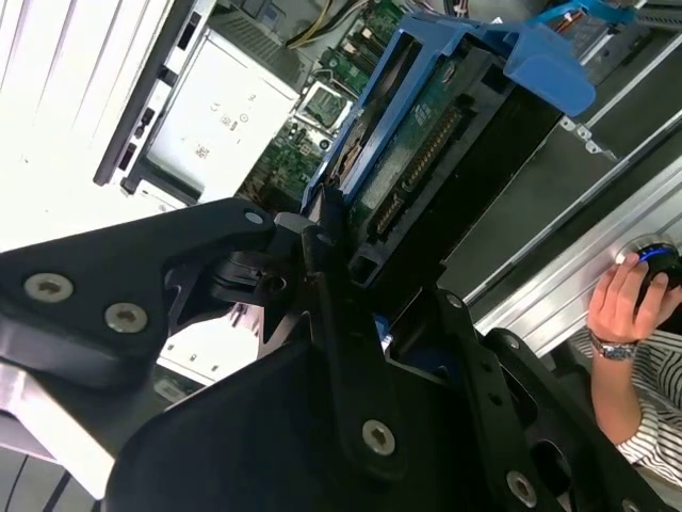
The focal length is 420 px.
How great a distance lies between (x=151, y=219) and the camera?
9.1 cm

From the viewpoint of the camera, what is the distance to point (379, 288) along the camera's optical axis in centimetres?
12.2

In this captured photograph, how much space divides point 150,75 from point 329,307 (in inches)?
11.40

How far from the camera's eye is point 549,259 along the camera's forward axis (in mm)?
375

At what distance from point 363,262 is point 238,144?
253mm

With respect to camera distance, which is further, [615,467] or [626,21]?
[626,21]

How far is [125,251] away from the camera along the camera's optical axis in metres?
0.080

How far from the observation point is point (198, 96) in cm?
32.0

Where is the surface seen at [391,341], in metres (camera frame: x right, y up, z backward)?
(0.016, -0.027, -0.128)

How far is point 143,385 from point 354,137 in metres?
0.137

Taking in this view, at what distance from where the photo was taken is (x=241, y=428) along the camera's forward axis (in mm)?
63

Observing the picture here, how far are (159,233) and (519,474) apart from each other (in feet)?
0.267

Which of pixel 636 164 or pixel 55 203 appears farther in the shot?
pixel 55 203

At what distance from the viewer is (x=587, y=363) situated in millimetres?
780

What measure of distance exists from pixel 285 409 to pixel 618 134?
40.8 cm

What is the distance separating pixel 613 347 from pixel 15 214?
873 mm

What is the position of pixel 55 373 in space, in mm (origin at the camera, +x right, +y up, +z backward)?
(-43, -18, -64)

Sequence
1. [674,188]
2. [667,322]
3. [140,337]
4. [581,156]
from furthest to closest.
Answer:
[667,322]
[674,188]
[581,156]
[140,337]

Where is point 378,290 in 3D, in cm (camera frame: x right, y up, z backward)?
(1.2, -1.1, -12.3)

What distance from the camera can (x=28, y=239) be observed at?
0.585 m

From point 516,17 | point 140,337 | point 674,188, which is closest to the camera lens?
point 140,337

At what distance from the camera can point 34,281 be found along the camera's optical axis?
0.066m

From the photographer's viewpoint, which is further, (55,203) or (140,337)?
(55,203)
